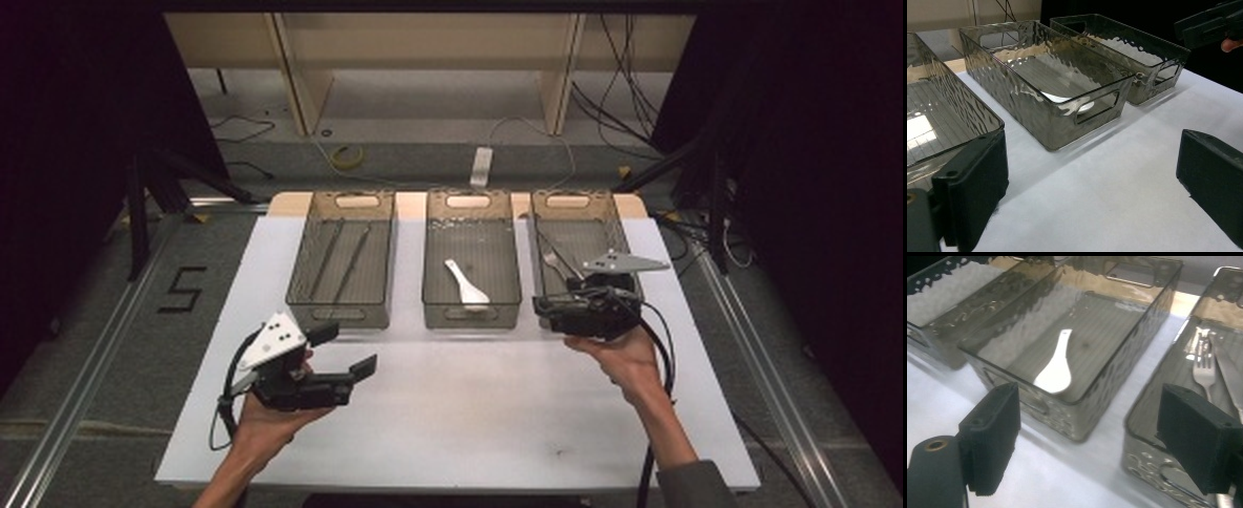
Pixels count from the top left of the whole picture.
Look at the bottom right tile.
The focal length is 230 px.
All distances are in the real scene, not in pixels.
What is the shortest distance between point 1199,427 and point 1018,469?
7.50 inches

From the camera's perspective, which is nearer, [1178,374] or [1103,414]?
[1103,414]

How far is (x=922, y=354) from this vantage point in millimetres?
348

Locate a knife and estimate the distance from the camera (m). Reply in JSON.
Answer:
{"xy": [1232, 382], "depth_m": 0.256}

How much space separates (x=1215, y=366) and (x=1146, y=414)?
0.359 ft

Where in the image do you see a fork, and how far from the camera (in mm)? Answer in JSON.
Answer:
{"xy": [1205, 368], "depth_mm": 277}

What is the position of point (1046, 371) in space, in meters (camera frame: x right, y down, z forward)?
(-0.035, -0.012, 0.277)

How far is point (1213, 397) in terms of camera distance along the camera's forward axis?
25.3 cm

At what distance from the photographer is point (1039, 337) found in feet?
1.126

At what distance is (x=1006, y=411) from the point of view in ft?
0.262

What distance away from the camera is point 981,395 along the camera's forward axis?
0.287 m

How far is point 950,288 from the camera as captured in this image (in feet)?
1.348

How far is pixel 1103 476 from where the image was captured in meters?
0.212

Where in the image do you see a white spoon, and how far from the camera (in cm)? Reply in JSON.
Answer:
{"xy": [1056, 363], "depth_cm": 28.6}

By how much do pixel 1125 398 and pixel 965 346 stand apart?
0.609 ft

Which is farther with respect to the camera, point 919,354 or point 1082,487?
point 919,354

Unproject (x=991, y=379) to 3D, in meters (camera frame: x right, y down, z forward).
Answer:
(-0.092, -0.003, 0.248)

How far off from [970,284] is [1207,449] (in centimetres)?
49.2

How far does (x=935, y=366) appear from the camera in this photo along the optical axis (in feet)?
1.076
